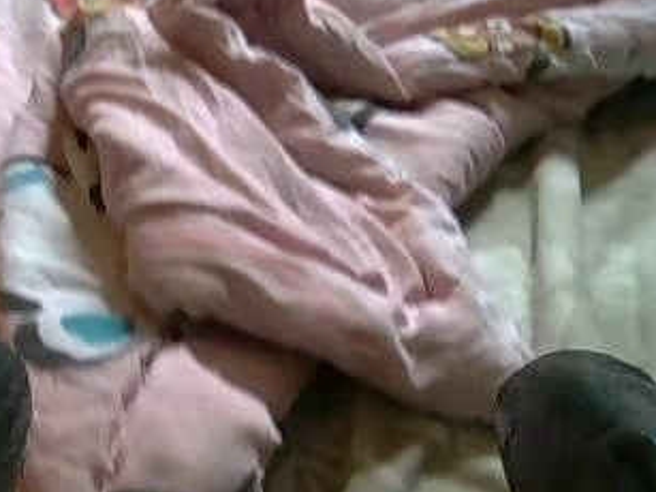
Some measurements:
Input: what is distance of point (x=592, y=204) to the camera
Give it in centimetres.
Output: 50.4
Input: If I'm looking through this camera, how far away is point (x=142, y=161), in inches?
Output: 14.1
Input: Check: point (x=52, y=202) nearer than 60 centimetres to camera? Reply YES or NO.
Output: YES
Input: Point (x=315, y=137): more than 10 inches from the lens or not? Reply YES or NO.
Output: YES
